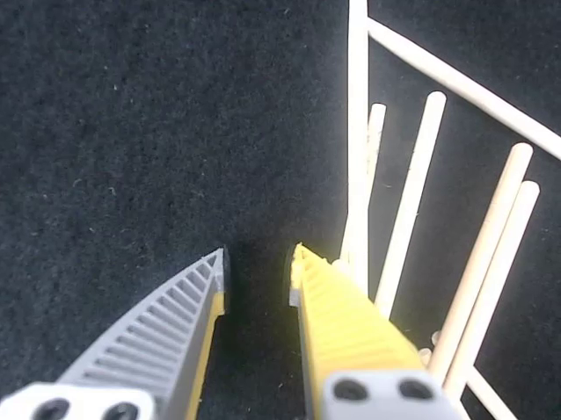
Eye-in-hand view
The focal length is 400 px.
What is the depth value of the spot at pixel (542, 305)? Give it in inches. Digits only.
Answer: 5.4
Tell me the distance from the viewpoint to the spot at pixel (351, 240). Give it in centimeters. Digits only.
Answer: 12.7
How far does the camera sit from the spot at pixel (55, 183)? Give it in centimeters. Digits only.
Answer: 11.8
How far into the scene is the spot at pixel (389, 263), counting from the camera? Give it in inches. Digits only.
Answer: 5.1
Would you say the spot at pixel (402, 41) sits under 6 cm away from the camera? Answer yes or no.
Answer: no
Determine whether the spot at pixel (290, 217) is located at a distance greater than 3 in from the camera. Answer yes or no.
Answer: yes
